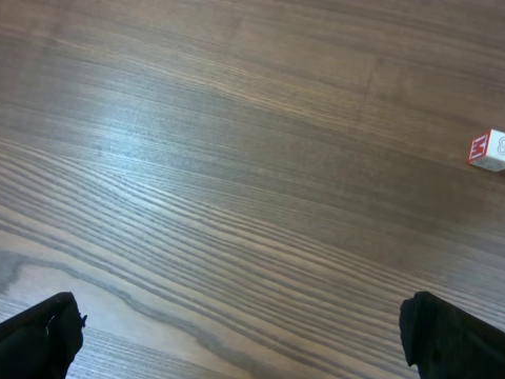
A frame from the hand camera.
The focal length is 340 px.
Query: Distance of the cube at column 496, row 145 from the gripper fingertips? Answer in a sentence.
Result: The cube at column 496, row 145 is located 35.2 centimetres from the end effector's fingertips.
